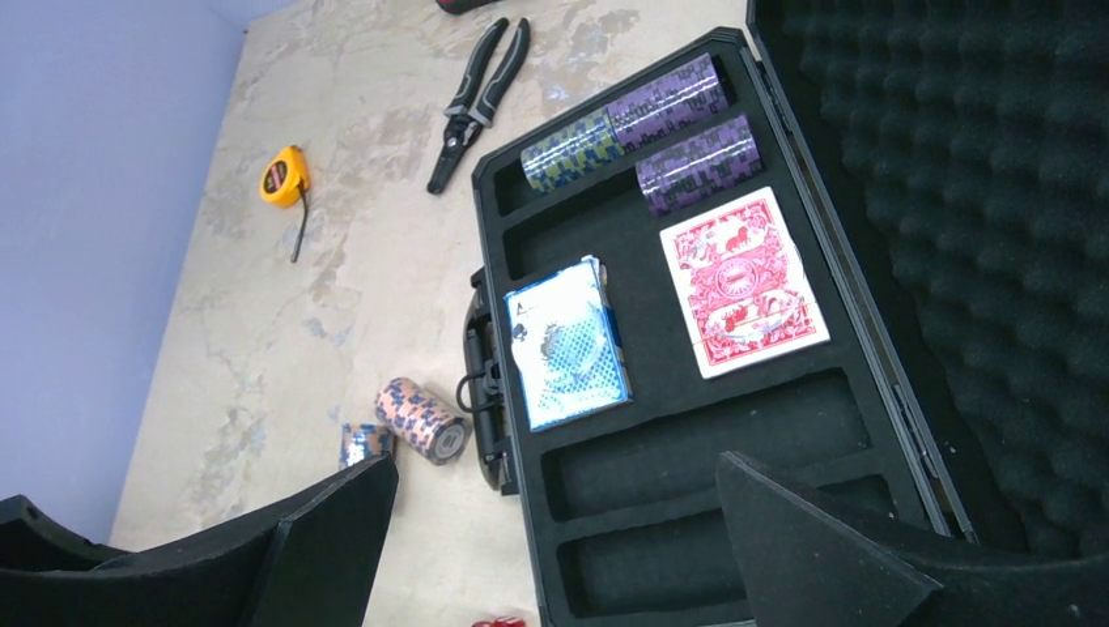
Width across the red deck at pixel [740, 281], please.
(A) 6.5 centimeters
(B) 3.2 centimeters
A
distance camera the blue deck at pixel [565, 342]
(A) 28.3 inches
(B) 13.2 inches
B
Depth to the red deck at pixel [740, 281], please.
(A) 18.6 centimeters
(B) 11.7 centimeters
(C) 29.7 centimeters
C
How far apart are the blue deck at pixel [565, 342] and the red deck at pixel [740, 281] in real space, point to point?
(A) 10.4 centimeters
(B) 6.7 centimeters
A
